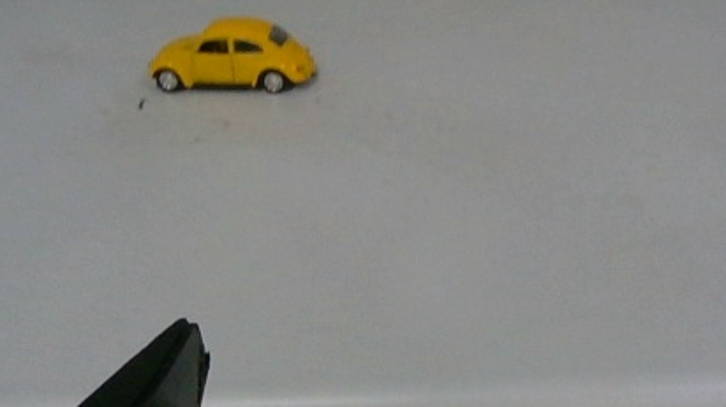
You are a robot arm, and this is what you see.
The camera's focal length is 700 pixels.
Please report the distance between the fingertips and the toy.
Right now, the toy is 0.441 m from the gripper tips.
